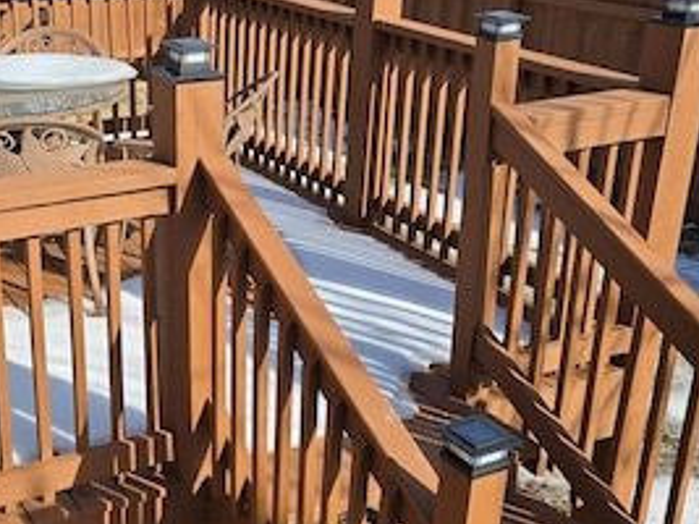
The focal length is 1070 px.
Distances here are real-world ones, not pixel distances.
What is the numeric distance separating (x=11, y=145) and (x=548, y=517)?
2615mm

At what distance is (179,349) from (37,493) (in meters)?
0.54

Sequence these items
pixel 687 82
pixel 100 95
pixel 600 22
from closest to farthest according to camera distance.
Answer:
1. pixel 687 82
2. pixel 100 95
3. pixel 600 22

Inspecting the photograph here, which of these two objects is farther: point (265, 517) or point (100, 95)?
point (100, 95)

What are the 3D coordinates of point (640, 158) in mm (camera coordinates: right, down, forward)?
(854, -310, 3456)

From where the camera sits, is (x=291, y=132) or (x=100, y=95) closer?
(x=100, y=95)

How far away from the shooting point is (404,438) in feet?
6.81

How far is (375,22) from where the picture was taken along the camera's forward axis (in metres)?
4.96

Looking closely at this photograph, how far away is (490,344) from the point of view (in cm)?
351

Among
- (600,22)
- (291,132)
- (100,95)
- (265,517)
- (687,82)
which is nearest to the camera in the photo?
(265,517)

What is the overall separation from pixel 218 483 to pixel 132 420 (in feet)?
1.56

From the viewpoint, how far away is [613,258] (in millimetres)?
2878

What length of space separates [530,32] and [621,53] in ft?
2.85

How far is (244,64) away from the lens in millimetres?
6210

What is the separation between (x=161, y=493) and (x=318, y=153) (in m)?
3.06

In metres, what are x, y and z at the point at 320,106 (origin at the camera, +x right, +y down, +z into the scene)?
(-0.16, -0.79, 5.51)

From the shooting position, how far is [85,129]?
12.8 feet

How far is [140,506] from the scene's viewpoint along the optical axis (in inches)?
113

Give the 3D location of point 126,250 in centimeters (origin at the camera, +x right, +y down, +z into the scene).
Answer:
(-99, -5, 468)

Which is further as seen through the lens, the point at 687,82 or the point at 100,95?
the point at 100,95

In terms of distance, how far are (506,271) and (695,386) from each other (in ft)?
6.79

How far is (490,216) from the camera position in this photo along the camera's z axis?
3.40m

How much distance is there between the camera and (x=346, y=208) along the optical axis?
5.36 m
